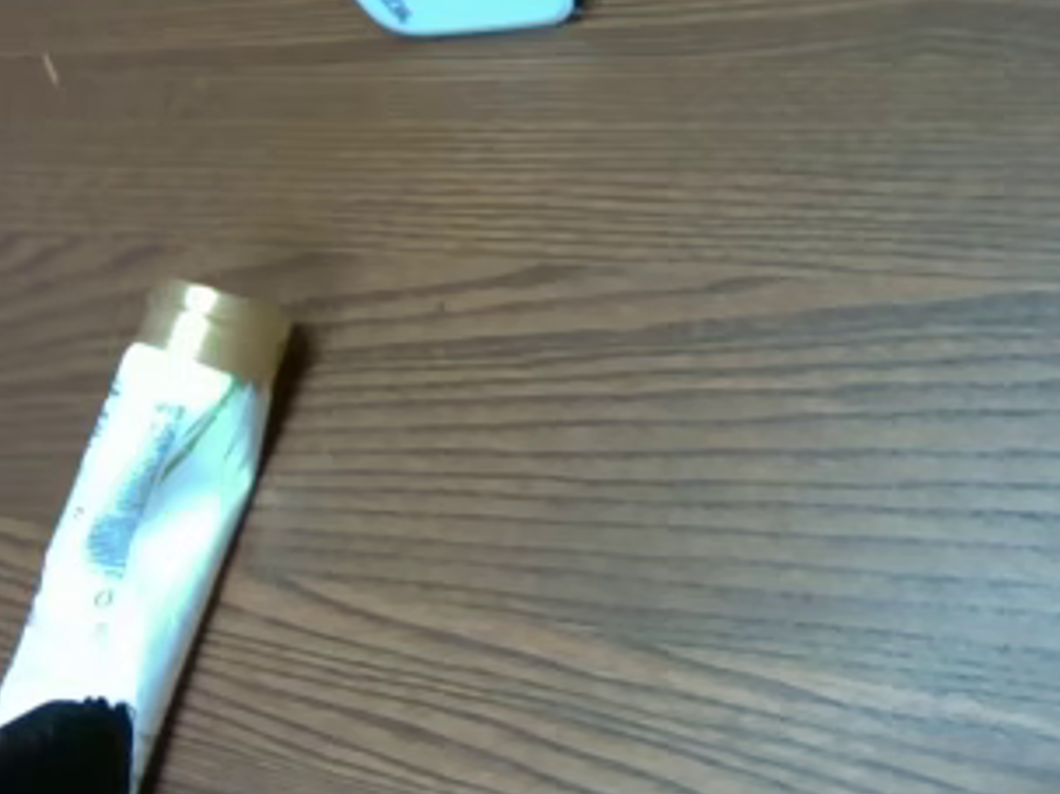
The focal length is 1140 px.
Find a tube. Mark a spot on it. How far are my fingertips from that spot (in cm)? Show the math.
Where the fingertips would meet: pixel (655, 768), depth ~ 9.5 cm
Tube: pixel (173, 456), depth ~ 37.7 cm
Ahead = object depth - fingertip depth = 37.7 - 9.5 = 28.2 cm
Right of the fingertips ~ -16.1 cm
Down from the fingertips ~ 0.0 cm
Straight-line distance = sqrt(ahead**2 + right**2 + down**2) = sqrt(28.2**2 + (-16.1)**2 + 0.0**2) = 32.5 cm
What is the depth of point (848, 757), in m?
0.317
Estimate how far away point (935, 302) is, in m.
0.350
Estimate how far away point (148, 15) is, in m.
0.512
